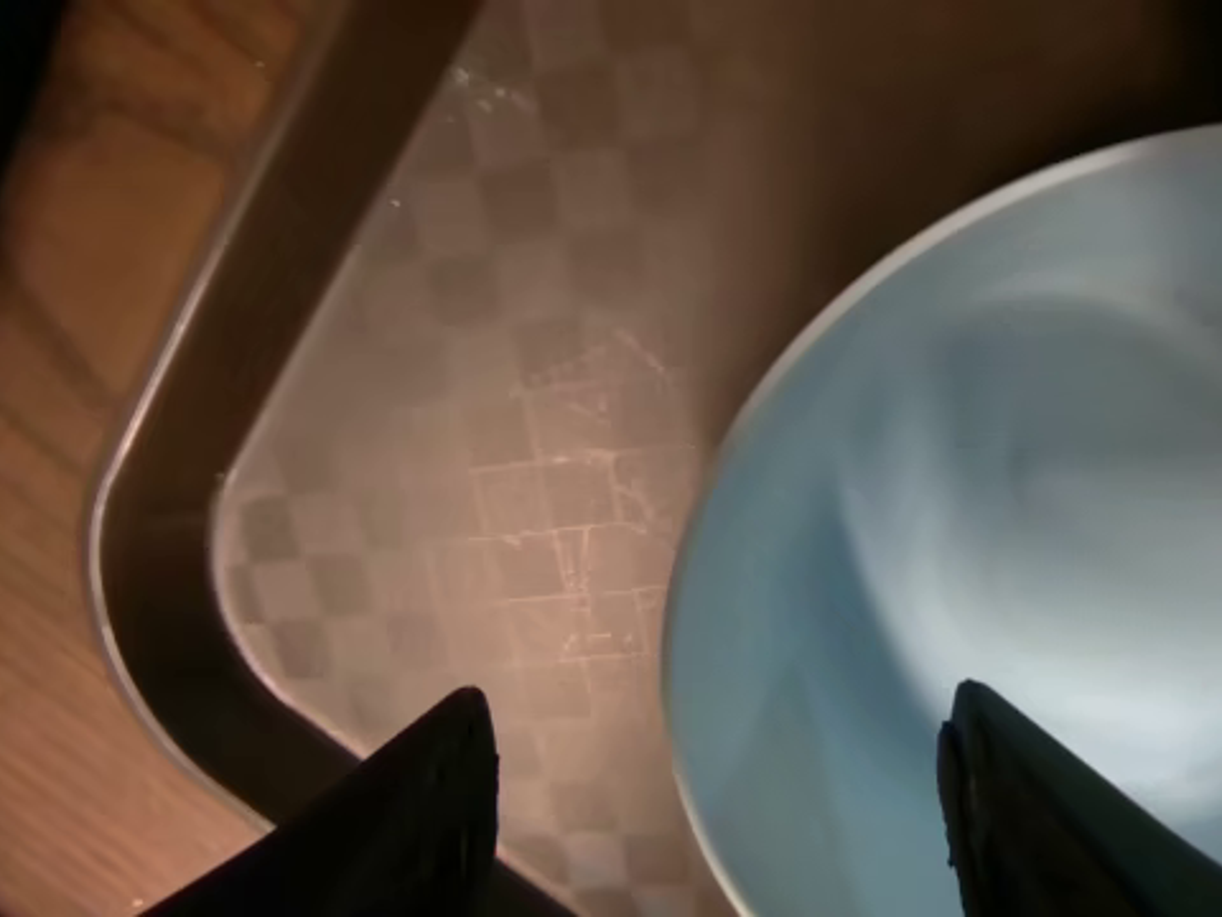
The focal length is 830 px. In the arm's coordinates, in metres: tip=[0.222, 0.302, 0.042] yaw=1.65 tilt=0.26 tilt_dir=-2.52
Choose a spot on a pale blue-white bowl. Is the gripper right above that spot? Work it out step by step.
Pale blue-white bowl: pixel (1123, 480)
Where the gripper would land: (735, 634)
Gap right in the image ≈ 0.059 m
Gap up in the image ≈ 0.023 m
Image right, in the arm's axes = (cos(yaw), sin(yaw)) = (cos(1.65), sin(1.65)) = (-0.079, 0.997)
Image up, in the arm's axes = (-sin(yaw), cos(yaw)) = (-0.997, -0.079)
Move = gap right × image right + gap up × image up = 0.059 × (-0.079, 0.997) + 0.023 × (-0.997, -0.079) = (-0.028, 0.057) m
Target = tip + move = (0.222, 0.302) + (-0.028, 0.057) = (0.194, 0.359) m
Distance to move = √((-0.028)² + 0.057²) = 0.064 m
Lined up (within 0.02 m)? 0.064 ≥ 0.02, so no
